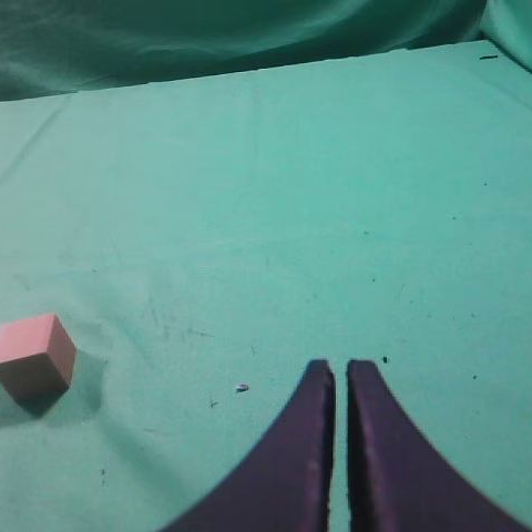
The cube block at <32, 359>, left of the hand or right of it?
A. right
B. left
B
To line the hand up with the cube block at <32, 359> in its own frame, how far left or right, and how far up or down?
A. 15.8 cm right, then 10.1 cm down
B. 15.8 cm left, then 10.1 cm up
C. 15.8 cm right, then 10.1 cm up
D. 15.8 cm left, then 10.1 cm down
D
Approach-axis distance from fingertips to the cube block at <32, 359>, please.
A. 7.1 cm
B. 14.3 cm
B
